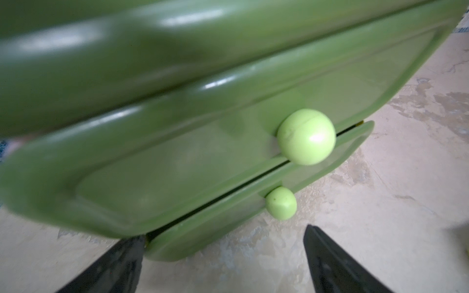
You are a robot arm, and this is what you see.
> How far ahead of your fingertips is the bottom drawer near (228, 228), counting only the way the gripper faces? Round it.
3 cm.
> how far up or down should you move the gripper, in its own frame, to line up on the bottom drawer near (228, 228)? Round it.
Down 4 cm.
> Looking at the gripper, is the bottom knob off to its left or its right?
Right.
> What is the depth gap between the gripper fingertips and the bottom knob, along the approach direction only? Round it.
3 cm.
